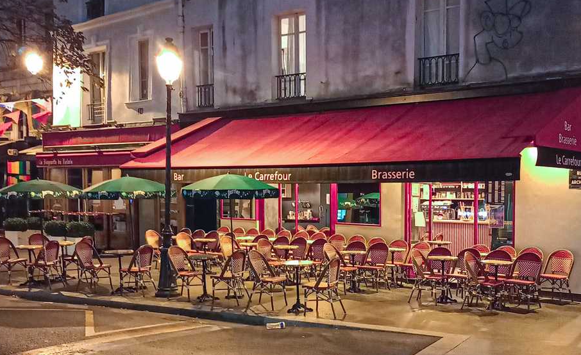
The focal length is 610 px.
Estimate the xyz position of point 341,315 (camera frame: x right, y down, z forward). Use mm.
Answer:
(888, 2403, 10618)

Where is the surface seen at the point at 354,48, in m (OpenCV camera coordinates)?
(1.63, -3.26, 15.43)

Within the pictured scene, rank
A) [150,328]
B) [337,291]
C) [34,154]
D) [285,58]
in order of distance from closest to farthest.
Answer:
[150,328], [337,291], [285,58], [34,154]

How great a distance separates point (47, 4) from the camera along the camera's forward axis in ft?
59.6

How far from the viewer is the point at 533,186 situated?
40.5 ft

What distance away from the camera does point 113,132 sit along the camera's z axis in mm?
20466

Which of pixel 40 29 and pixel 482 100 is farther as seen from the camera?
pixel 40 29

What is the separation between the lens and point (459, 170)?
11.0m

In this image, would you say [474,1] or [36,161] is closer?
[474,1]

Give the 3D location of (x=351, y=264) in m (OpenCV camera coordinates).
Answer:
(1.33, 1.91, 13.42)

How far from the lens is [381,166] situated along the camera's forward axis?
1202cm

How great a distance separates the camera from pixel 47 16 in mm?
14746

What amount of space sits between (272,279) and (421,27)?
7.12 meters

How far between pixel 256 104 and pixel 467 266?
27.8ft

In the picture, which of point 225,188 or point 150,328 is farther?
point 225,188

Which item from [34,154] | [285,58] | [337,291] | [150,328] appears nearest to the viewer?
[150,328]

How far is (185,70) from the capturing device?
1905cm

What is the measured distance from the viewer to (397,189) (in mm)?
14703

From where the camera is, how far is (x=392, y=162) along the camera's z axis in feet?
39.0

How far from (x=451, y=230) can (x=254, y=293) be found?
15.7ft

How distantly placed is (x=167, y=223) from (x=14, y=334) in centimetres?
391

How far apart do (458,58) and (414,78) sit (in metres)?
1.15

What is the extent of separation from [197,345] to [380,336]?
276cm
